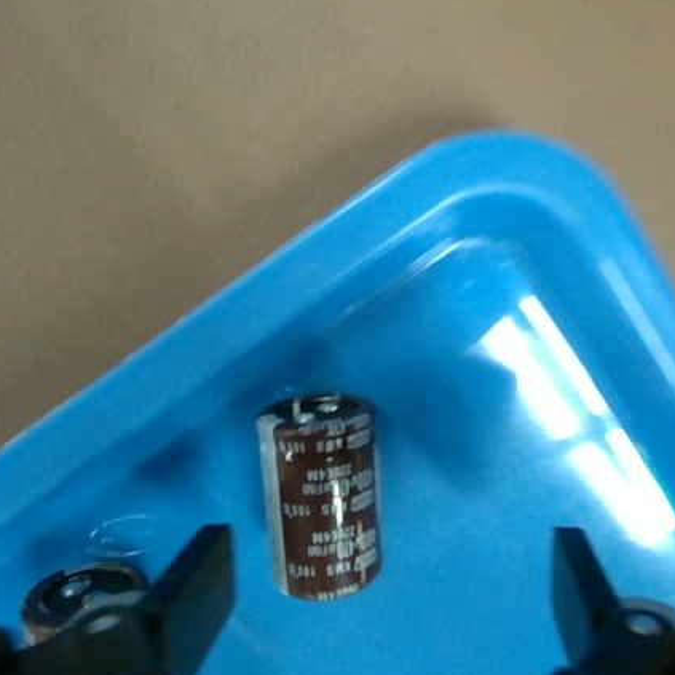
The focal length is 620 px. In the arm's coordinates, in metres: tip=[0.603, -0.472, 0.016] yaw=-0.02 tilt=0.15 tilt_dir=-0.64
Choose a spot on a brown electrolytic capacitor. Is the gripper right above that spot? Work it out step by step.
Brown electrolytic capacitor: at (323, 495)
Where the gripper would land: (389, 538)
Offset right in the picture ≈ -0.017 m
Offset up in the picture ≈ 0.028 m
Picture right, in the arm's axes = (cos(yaw), sin(yaw)) = (cos(-0.02), sin(-0.02)) = (1.000, -0.020)
Picture up, in the arm's axes = (-sin(yaw), cos(yaw)) = (0.020, 1.000)
Move = offset right × picture right + offset up × picture up = -0.017 × (1.000, -0.020) + 0.028 × (0.020, 1.000) = (-0.016, 0.028) m
New position = tip + move = (0.603, -0.472) + (-0.016, 0.028) = (0.587, -0.444) m
Length of the move = √((-0.016)² + 0.028²) = 0.032 m
Lined up (within 0.02 m)? 0.032 ≥ 0.02, so no
